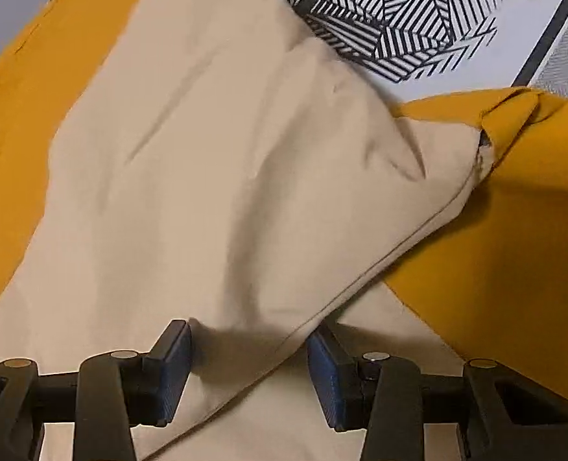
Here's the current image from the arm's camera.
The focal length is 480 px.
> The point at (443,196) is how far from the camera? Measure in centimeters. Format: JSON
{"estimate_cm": 13.8}
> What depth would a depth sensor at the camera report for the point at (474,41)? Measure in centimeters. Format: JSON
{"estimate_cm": 15.4}
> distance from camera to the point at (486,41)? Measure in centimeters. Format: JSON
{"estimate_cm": 15.2}
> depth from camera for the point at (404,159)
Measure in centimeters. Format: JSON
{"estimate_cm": 14.1}
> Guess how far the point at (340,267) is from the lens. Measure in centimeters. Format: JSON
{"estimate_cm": 13.7}
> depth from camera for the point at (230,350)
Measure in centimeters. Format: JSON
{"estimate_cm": 13.9}
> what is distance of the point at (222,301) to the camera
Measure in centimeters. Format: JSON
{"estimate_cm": 13.8}
